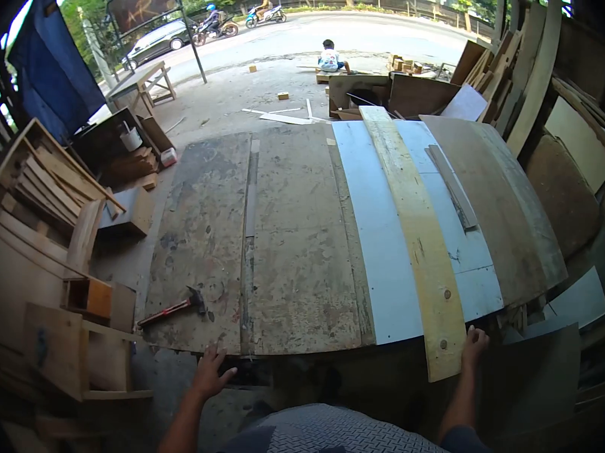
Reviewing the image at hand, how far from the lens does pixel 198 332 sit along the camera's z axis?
23.16 inches

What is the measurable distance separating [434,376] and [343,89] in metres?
2.18

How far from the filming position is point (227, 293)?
2.139 ft

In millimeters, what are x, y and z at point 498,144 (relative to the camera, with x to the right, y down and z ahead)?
(1121, -476, 931)

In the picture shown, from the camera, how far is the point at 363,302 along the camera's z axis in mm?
621

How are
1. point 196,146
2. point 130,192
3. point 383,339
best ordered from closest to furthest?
point 383,339
point 196,146
point 130,192

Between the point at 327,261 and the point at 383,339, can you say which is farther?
the point at 327,261

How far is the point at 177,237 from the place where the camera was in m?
0.75

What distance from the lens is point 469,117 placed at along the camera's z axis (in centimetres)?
146.7

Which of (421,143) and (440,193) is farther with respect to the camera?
(421,143)

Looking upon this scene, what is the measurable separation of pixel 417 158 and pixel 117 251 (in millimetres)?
2403

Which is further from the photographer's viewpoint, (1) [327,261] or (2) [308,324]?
(1) [327,261]

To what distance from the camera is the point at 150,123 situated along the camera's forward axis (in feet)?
5.90

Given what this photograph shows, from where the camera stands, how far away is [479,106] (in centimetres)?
136.2

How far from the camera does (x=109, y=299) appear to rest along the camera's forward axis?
1151mm

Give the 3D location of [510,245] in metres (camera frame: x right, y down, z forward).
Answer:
(0.840, 0.074, 0.669)

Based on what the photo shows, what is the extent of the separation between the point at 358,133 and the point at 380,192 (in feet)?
1.11

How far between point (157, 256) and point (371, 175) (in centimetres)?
83.5

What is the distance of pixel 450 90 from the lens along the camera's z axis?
5.627 feet

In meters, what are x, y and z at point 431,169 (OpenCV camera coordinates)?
(0.517, -0.228, 0.824)

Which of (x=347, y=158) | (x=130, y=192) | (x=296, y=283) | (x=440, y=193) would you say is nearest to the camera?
(x=296, y=283)

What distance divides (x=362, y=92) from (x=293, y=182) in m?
1.59

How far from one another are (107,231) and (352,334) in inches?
87.47
